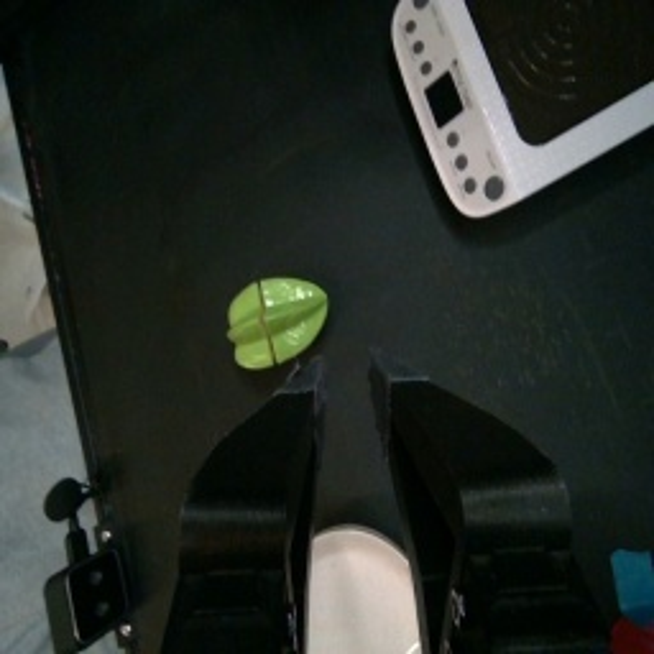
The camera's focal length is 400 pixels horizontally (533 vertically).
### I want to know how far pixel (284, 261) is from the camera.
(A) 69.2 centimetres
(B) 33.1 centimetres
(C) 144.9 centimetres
B

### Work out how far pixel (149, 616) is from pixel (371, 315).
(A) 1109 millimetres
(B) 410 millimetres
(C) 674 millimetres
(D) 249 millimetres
D

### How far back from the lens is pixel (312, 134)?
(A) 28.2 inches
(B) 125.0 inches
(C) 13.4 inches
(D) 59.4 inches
C

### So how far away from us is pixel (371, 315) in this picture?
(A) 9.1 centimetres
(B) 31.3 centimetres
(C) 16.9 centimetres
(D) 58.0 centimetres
B

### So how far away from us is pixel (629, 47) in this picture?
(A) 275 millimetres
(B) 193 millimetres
A

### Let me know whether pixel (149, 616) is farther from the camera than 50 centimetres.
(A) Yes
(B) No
B

